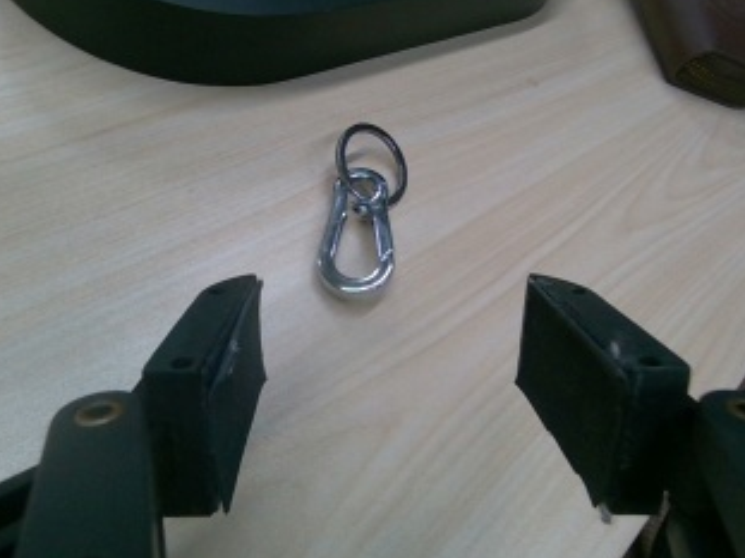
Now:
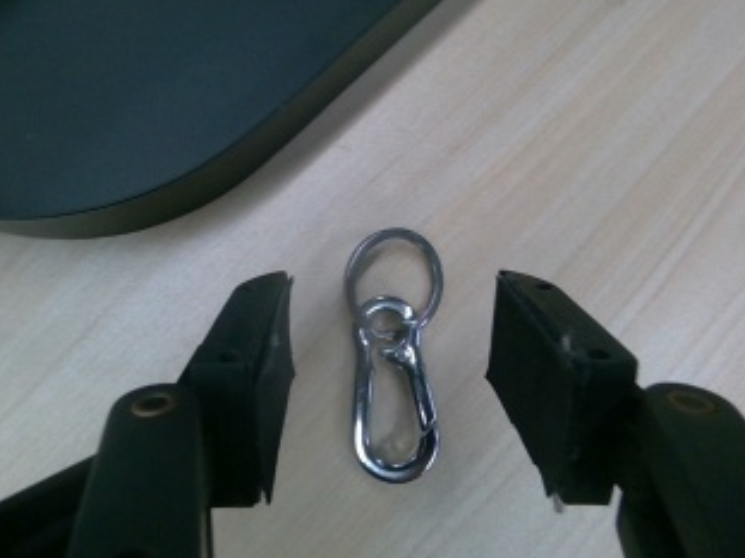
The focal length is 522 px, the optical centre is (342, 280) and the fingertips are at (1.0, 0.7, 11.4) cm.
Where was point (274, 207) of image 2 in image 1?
[288, 104]
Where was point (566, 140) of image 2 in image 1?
[499, 139]
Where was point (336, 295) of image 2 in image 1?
[326, 168]
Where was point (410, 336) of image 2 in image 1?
[380, 201]
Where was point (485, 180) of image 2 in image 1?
[442, 141]
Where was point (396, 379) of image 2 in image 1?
[360, 231]
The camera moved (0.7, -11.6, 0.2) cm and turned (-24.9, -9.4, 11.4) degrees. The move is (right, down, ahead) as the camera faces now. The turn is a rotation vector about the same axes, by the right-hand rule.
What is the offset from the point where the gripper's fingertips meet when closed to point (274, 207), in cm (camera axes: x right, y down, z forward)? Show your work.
Same point in image 1: (288, 104)
Lens distortion: small
Corrected for the turn = (288, 104) rotated by (24.9, 9.4, -11.4) degrees = (301, -199)
Shift in y = -199 - 207 = -406 px
Pixels from centre = -199 - 280 = -479 px
Depth = (focal length * move down - pixels from centre * move ahead) / shift = (522 * (-11.6) - (-479) * 0.2) / (-406) = (-6055.2 - (-95.8)) / (-406) = -5959.4 / (-406) = 14.7 cm
Right of the camera = (x - centre x) * depth / focal length = (274 - 342) * 14.7 / 522 = -1.9 cm
Down from the camera = (y - centre y) * depth / focal length = (207 - 280) * 14.7 / 522 = -2.1 cm
From the fingertips = (right, down, depth) - fingertips = (-1.9, -2.1, 14.7) - (1.0, 0.7, 11.4) = (-2.9, -2.8, 3.3) cm
Between the fingers? no
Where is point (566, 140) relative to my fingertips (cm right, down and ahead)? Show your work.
Same point in image 1: (499, 139)
Lens distortion: small
Corrected for the turn = (499, 139) rotated by (24.9, 9.4, -11.4) degrees = (590, -237)
Shift in y = -237 - 140 = -377 px
Pixels from centre = -237 - 280 = -517 px
Depth = (focal length * move down - pixels from centre * move ahead) / shift = (522 * (-11.6) - (-517) * 0.2) / (-377) = (-6055.2 - (-103.4)) / (-377) = -5951.8 / (-377) = 15.8 cm
Right of the camera = (x - centre x) * depth / focal length = (566 - 342) * 15.8 / 522 = 6.8 cm
Down from the camera = (y - centre y) * depth / focal length = (140 - 280) * 15.8 / 522 = -4.2 cm
From the fingertips = (right, down, depth) - fingertips = (6.8, -4.2, 15.8) - (1.0, 0.7, 11.4) = (5.8, -4.9, 4.4) cm
Between the fingers? no
